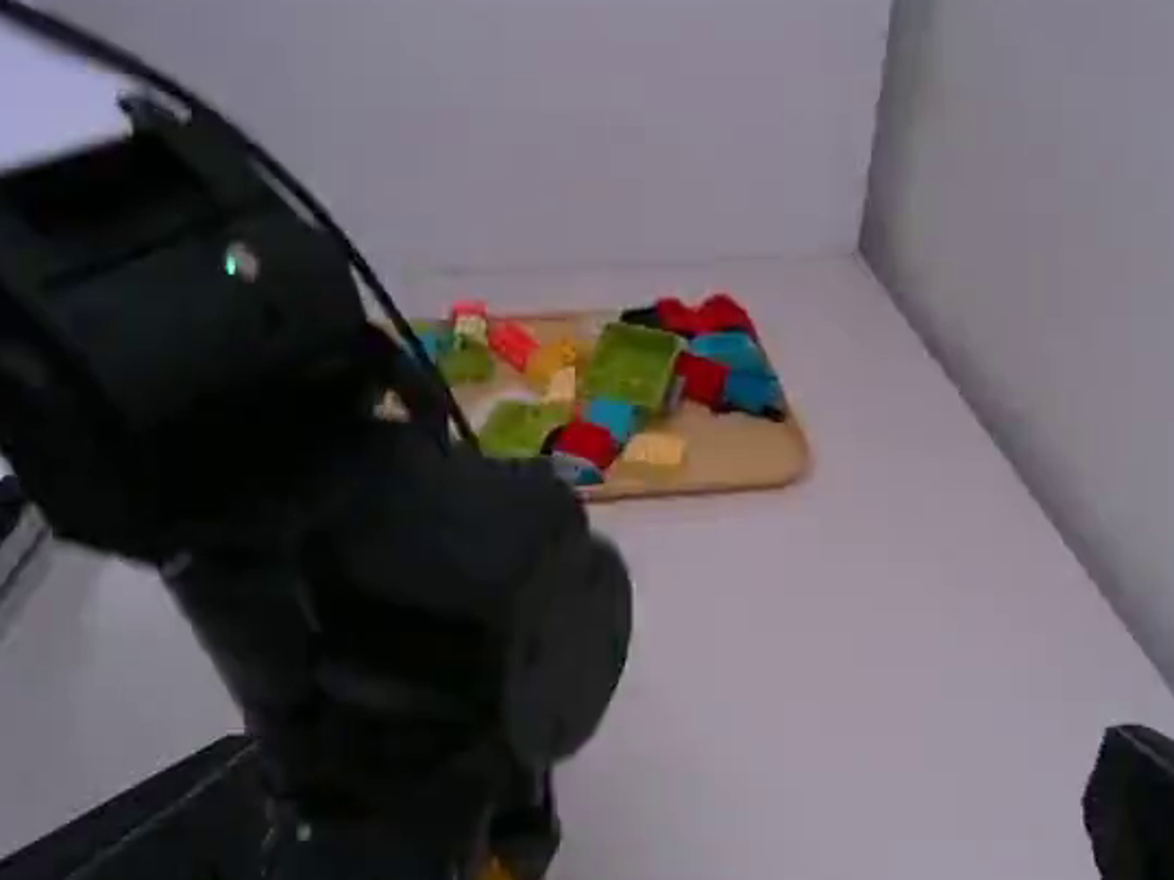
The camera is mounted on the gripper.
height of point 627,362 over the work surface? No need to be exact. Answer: Its height is 42 millimeters.
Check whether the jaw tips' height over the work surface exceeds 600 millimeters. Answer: no
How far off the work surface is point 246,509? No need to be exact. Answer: Its height is 259 millimeters.
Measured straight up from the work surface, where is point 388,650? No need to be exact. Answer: It's 236 millimeters up.
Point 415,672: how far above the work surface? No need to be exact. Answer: Its height is 234 millimeters.
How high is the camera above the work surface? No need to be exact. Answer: It's 389 millimeters up.
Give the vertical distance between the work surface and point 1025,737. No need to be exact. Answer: Its height is 0 millimeters.
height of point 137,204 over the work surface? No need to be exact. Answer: Its height is 318 millimeters.
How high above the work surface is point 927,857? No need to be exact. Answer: It's 0 millimeters up.
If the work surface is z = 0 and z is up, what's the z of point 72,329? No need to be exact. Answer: It's 306 millimeters up.
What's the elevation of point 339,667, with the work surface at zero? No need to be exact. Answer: It's 227 millimeters up.
